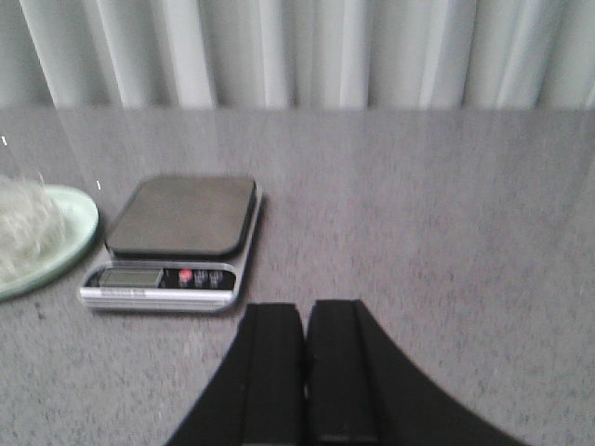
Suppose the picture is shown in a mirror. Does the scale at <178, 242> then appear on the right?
yes

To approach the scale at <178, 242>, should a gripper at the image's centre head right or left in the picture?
left

